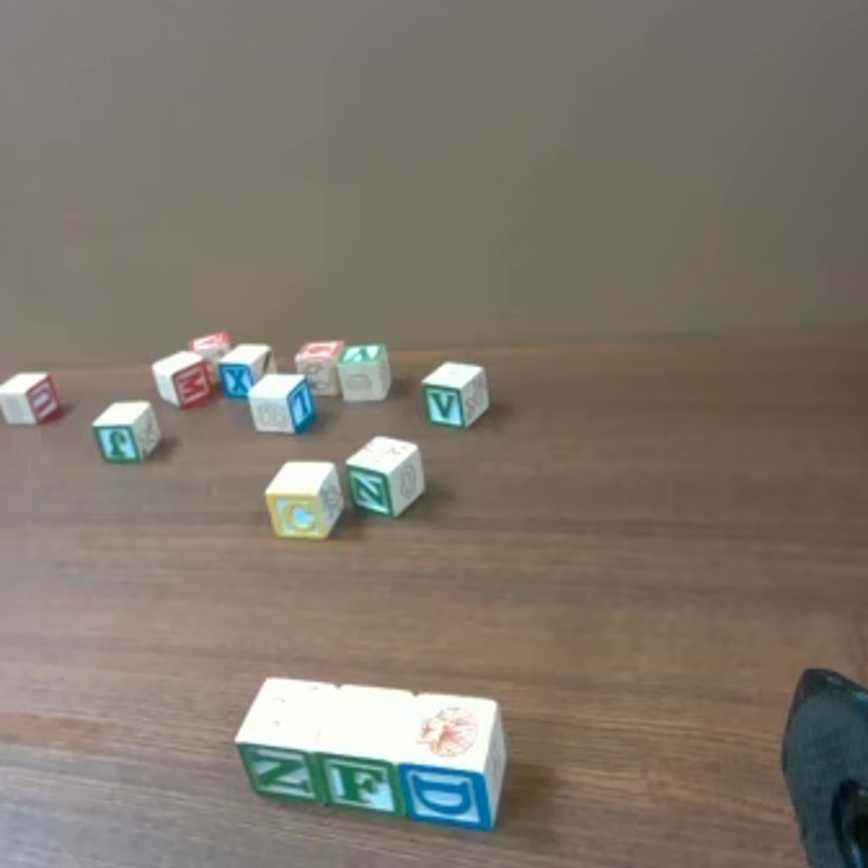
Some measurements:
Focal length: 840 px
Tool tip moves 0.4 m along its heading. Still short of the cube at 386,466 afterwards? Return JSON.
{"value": false}

